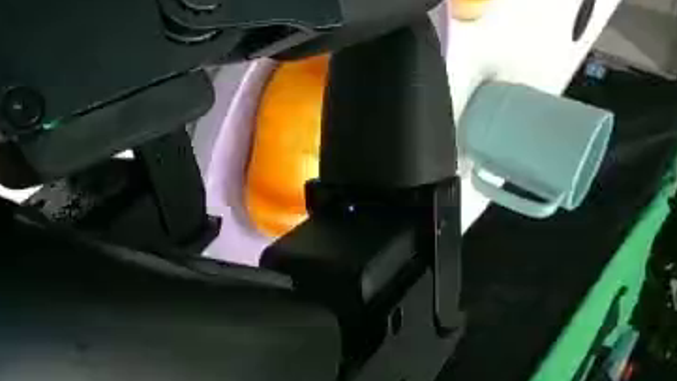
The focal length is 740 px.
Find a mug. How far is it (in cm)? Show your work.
Pixel: (535, 141)
Endpoints: (510, 208), (546, 94)
Apparent size = sqrt((546 - 510)^2 + (208 - 94)^2) = 120 px
Real size ≈ 8.9 cm
Depth = focal length * real size / apparent size = 740 * 8.9 / 120 = 54.9 cm
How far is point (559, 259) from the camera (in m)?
1.000
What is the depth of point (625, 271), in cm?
113.6
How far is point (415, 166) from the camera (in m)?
0.119
